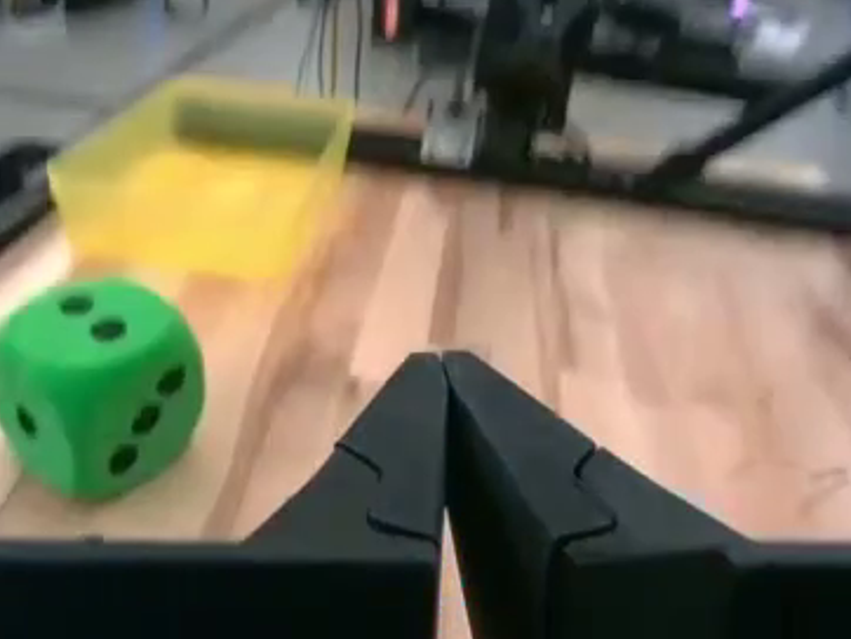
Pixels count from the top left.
Judging by eye, the green dice @ x=92, y=355 is 34 centimeters from the camera.
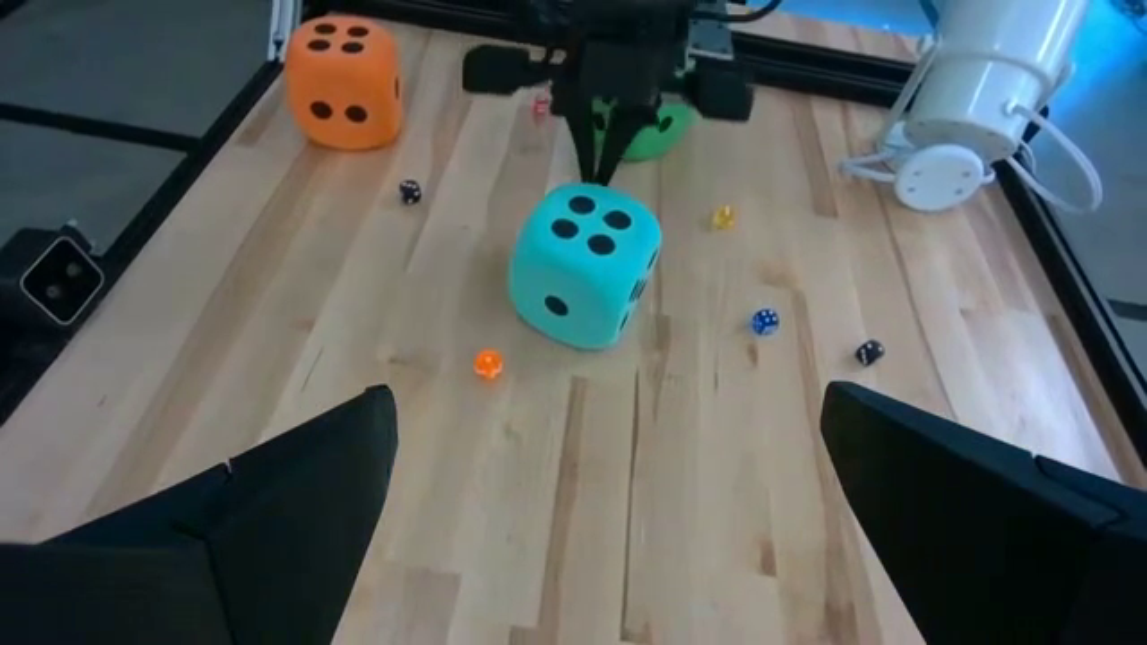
Judging by eye, the tiny blue die @ x=766, y=321 is 43 centimeters from the camera.
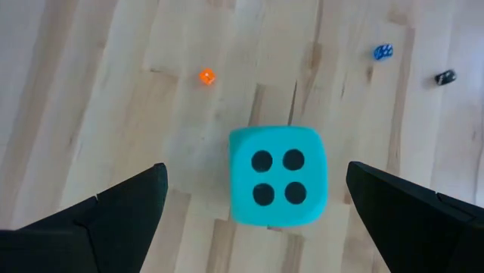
Judging by eye, the die @ x=277, y=155 is 19 centimeters from the camera.
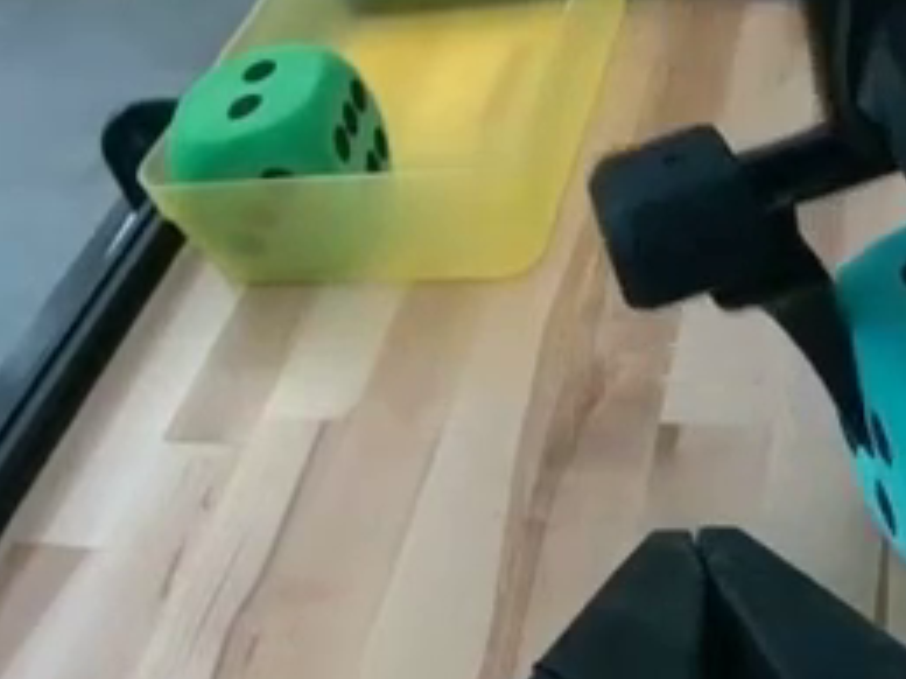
Judging by eye, the green dice @ x=278, y=117 is 49 centimeters from the camera.
